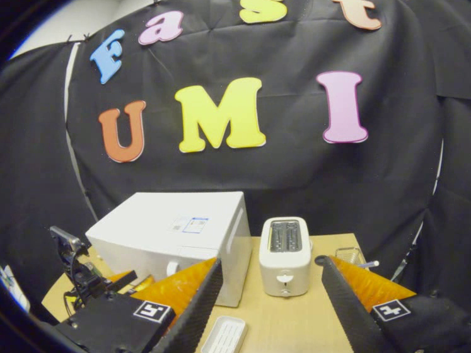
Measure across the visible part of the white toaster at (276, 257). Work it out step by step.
Physical size ≈ 12.6 cm
Opposite edges: (258, 257), (311, 257)
Size in pixels = 311 - 258 = 53 px
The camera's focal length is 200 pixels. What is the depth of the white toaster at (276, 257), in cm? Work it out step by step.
Depth = focal length * physical size / size in pixels = 200 * 12.6 / 53 = 47.5 cm
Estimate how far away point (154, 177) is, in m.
0.831
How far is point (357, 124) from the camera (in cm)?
65.8
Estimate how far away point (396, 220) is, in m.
0.786
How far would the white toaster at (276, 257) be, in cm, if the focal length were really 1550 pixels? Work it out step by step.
Depth = focal length * physical size / size in pixels = 1550 * 12.6 / 53 = 368.5 cm
